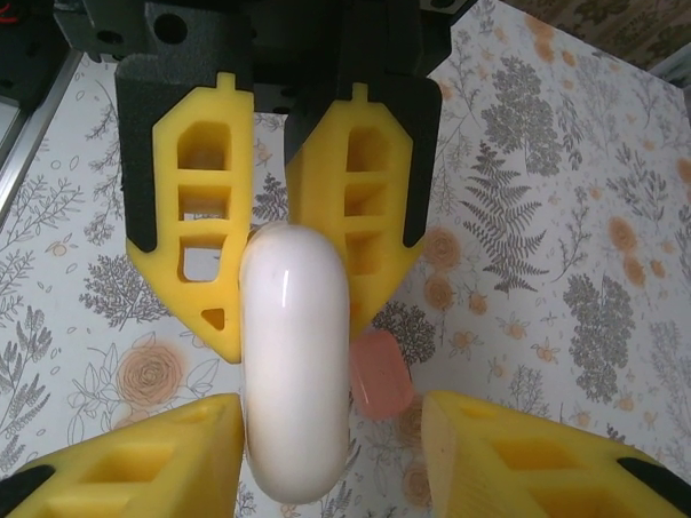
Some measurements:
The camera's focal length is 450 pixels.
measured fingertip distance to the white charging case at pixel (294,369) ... 1.6 cm
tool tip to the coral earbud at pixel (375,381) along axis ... 17.3 cm
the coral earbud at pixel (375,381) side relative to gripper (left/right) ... right
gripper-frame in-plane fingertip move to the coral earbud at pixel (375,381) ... right: 3.3 cm and down: 14.8 cm
